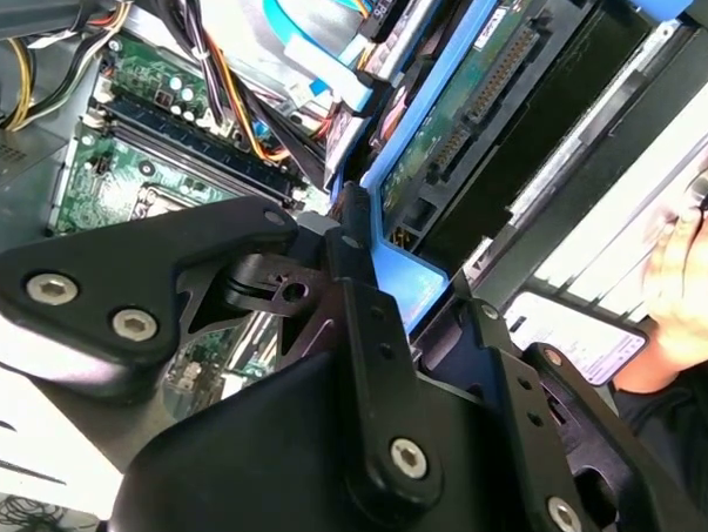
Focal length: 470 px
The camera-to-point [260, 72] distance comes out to 32.6 cm.
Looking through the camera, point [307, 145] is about 28.3 cm away.
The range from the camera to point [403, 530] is 6.4 cm.
